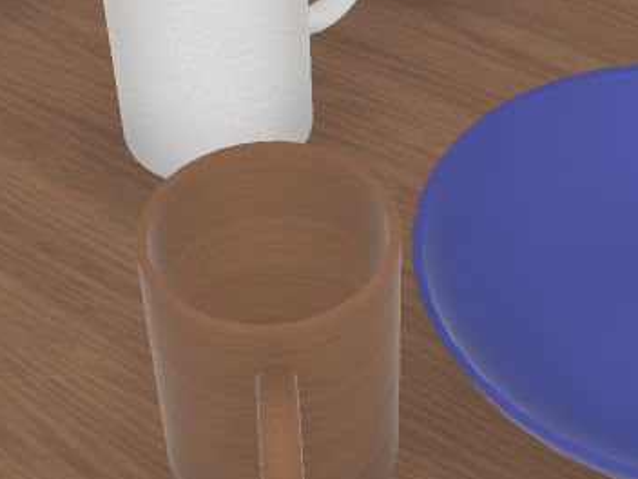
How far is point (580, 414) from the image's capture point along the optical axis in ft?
1.460

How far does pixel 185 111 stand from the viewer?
1.631 ft

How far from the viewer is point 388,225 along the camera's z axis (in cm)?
38.8

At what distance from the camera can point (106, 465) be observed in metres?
0.443

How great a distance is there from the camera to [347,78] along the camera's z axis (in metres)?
0.558

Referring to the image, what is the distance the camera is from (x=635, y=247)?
49.2 cm

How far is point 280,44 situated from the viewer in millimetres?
490

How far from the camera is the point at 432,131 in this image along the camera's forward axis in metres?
0.538

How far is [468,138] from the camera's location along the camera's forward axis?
0.477 metres
